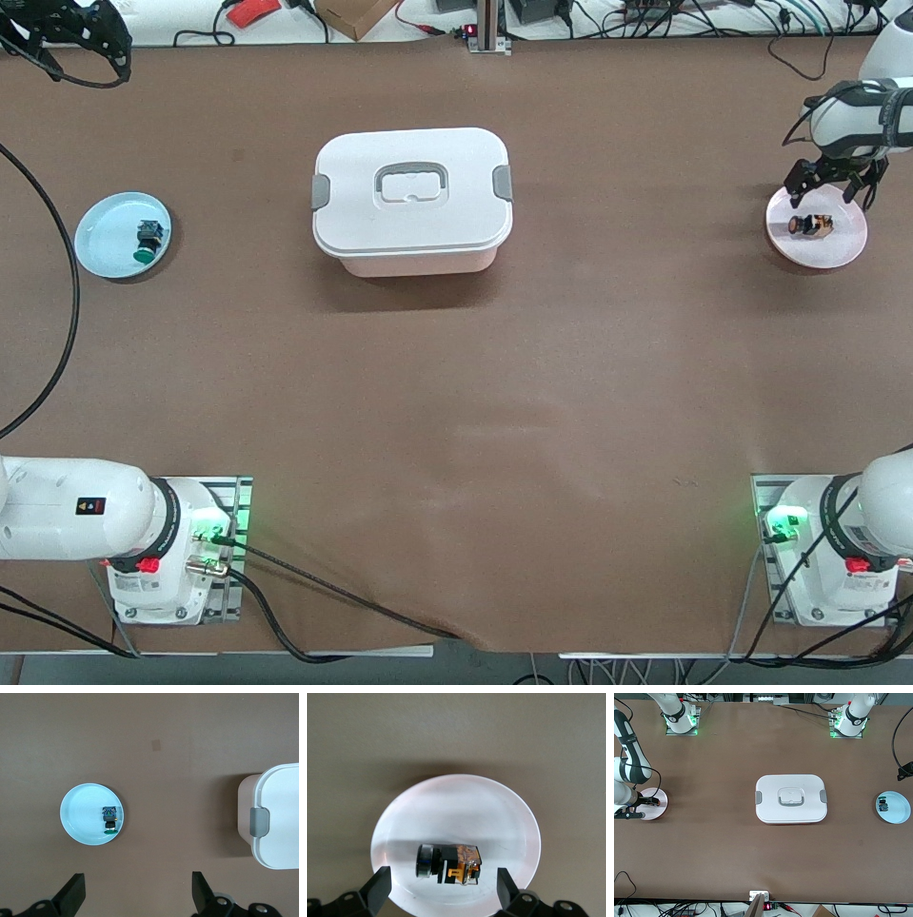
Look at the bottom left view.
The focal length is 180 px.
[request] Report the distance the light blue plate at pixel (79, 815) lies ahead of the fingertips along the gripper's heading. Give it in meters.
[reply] 0.372m.
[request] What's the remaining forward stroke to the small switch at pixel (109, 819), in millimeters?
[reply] 346mm.
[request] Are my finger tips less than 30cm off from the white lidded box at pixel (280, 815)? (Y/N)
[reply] N.
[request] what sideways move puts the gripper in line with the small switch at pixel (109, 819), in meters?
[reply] 0.105m left.
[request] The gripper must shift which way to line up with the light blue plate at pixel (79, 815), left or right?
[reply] Left.
